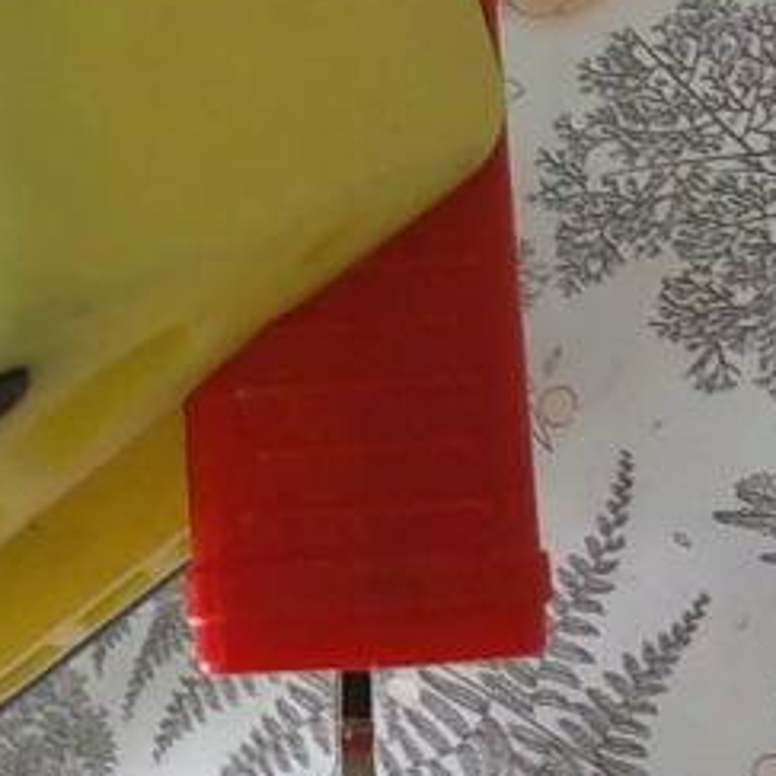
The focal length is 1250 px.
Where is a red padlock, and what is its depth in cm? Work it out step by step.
Pixel: (362, 439)
Opposite edges: (185, 427), (528, 394)
Size in pixels = √((528 − 185)² + (427 − 394)²) = 345 px
Real size ≈ 1.9 cm
Depth = focal length × real size / size in pixels = 1250 × 1.9 / 345 = 6.9 cm
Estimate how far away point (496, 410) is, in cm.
6.8
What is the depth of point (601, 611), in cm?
21.0
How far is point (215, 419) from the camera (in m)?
0.07
